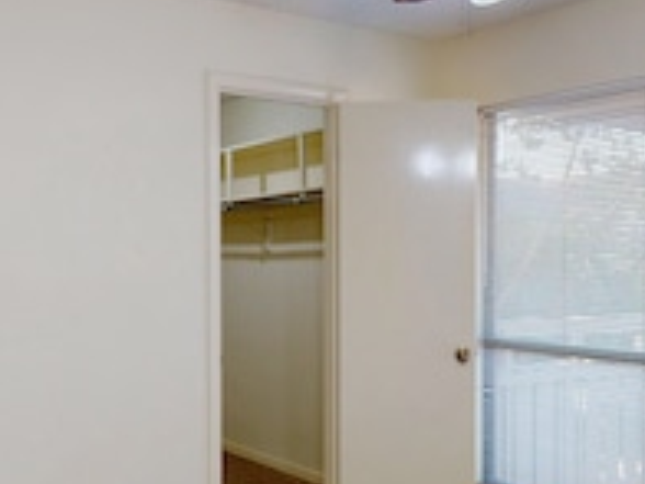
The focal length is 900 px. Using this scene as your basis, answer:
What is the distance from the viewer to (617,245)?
137 inches

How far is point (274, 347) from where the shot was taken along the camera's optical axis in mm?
5467

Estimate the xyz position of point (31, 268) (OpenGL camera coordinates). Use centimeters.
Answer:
(-100, -9, -313)

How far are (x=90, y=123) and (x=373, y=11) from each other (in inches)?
49.8

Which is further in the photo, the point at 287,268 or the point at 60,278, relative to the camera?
the point at 287,268

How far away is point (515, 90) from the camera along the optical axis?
383 cm

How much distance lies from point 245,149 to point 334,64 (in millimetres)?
1592

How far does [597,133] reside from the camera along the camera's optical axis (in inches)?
140

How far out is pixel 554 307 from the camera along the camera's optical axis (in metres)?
3.72

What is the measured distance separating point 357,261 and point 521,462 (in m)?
1.12

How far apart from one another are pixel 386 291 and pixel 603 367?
3.07 feet

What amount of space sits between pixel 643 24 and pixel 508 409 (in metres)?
1.70

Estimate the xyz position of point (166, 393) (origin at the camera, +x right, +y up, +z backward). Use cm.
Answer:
(-59, -58, -342)

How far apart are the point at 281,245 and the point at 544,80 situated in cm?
222

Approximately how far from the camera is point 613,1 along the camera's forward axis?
343cm

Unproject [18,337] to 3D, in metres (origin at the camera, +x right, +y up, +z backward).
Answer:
(-1.03, -0.33, -3.10)

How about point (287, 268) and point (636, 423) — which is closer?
point (636, 423)

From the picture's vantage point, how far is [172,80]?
346 centimetres

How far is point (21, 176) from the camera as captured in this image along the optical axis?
3122 mm

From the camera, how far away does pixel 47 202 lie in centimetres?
317
